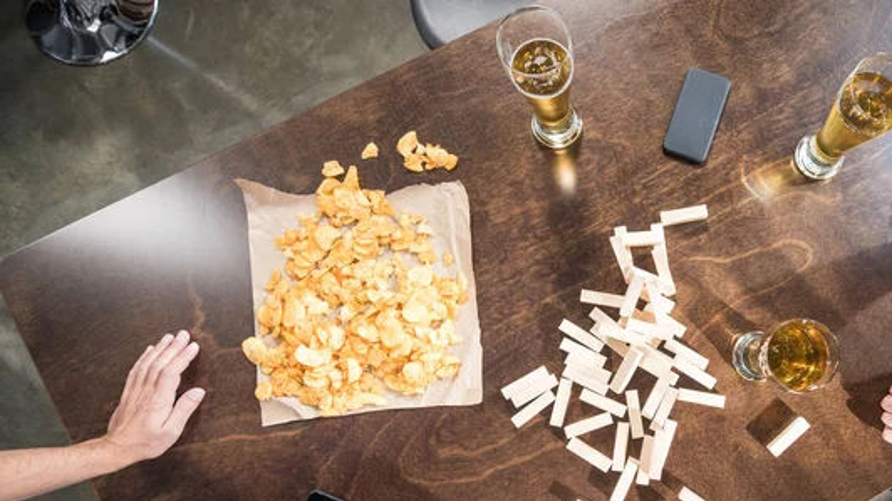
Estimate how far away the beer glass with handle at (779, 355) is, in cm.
142.3
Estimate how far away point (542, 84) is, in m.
1.434
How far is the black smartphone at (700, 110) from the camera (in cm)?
151.0
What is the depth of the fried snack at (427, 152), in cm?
154.4
